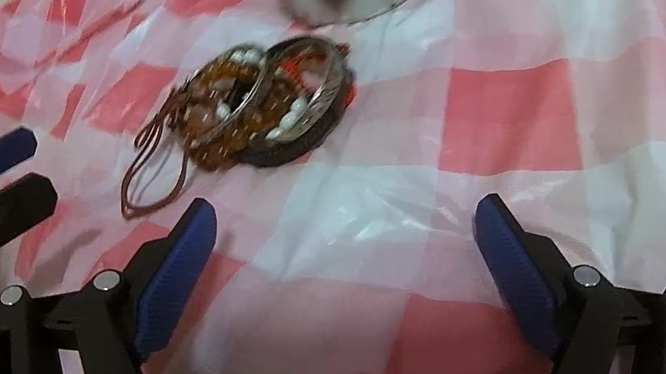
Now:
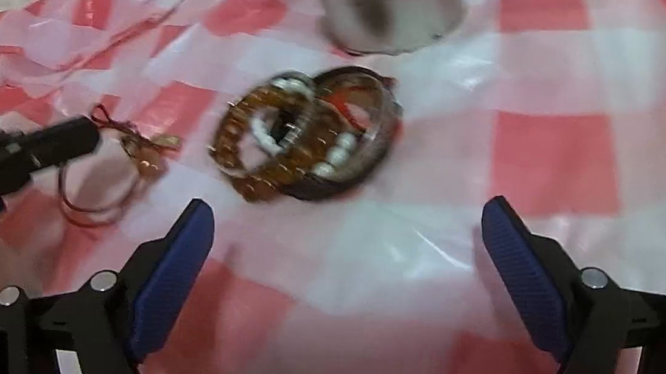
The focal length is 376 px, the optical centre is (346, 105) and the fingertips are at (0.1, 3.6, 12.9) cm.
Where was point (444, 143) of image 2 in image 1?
[396, 103]
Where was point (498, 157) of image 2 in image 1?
[452, 114]
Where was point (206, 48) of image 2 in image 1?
[168, 30]
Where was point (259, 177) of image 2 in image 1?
[212, 146]
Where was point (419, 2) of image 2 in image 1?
out of view
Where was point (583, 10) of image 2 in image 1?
out of view
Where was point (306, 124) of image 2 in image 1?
[257, 91]
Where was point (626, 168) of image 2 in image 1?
[587, 120]
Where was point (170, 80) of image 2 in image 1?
[133, 63]
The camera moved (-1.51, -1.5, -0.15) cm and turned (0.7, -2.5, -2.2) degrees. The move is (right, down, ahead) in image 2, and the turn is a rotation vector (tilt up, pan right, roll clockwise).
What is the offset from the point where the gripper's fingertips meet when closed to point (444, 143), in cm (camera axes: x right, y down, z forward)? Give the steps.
Match in image 1: (396, 103)
Lens distortion: small
With the camera's turn undone = (396, 103) rotated by (-0.7, 2.5, 2.2) degrees = (413, 110)
Parallax in y = 110 − 143 = -33 px
Pixels from centre = 110 − 105 = 5 px
Depth = (focal length × move down − pixels from centre × move ahead) / parallax = (376 × (-1.5) − 5 × (-0.15)) / (-33) = (-564 − (-0.75)) / (-33) = -563.25 / (-33) = 17.1 cm
Right of the camera ≈ 4.6 cm
Down from the camera ≈ 1.8 cm
Offset = (right, down, depth) − fingertips = (4.6, 1.8, 17.1) − (0.1, 3.6, 12.9) = (4.5, -1.8, 4.2) cm
Is that point where the fingertips would close? no
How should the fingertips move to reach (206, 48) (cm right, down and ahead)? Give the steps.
Match in image 1: (168, 30)
Lens distortion: too large to triangulate
Depth by eye ≈ 26.4 cm
Right of the camera ≈ -10.5 cm
Down from the camera ≈ -4.3 cm
Offset = (right, down, depth) − fingertips = (-10.5, -4.3, 26.4) − (0.1, 3.6, 12.9) = (-10.6, -7.9, 13.5) cm
Is that point where the fingertips would close? no
